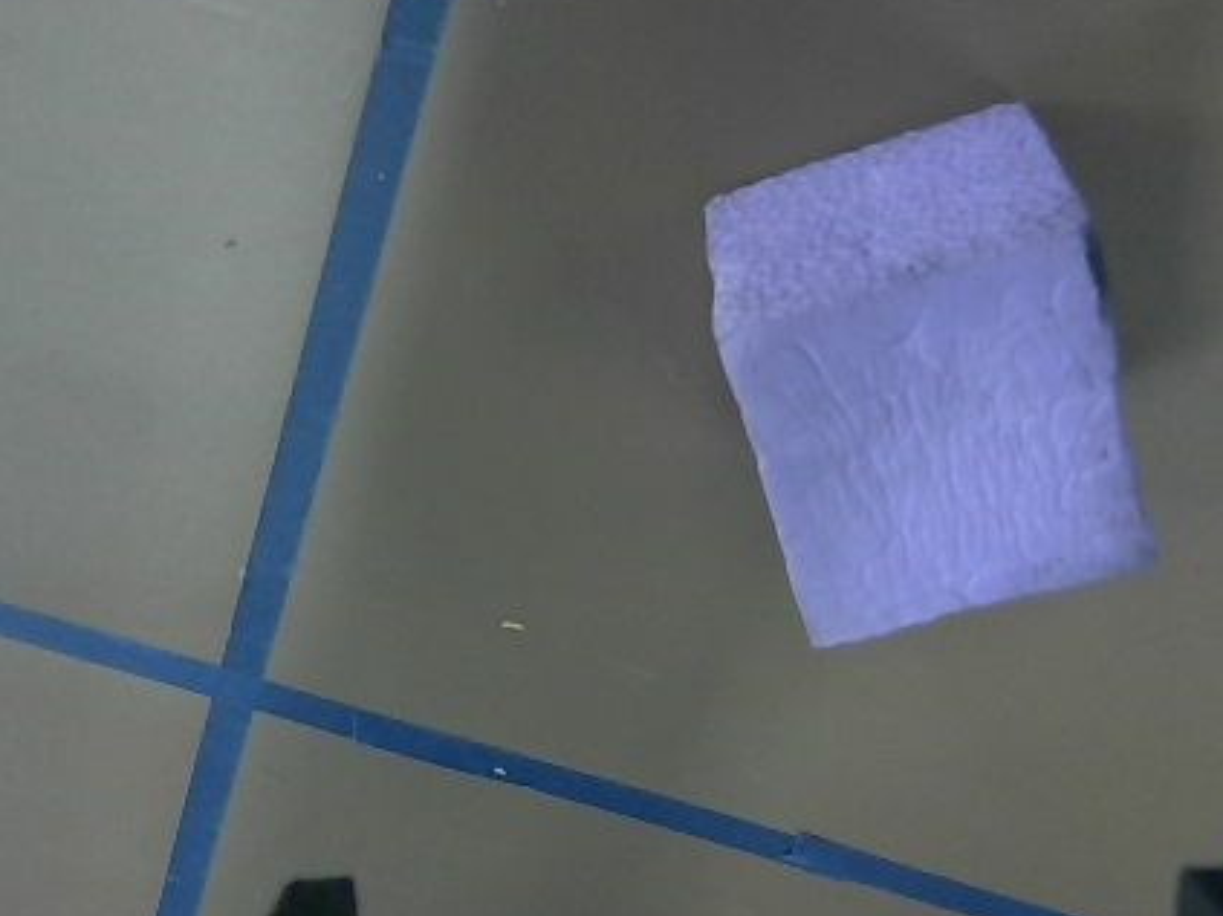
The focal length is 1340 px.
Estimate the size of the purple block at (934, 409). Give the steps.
Actual size: about 8.0 cm
Opposite edges: (868, 148), (983, 601)
Apparent size = sqrt((983 - 868)^2 + (601 - 148)^2) = 467 px
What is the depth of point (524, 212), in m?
0.249
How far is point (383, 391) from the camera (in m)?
0.269
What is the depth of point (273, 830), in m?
0.330
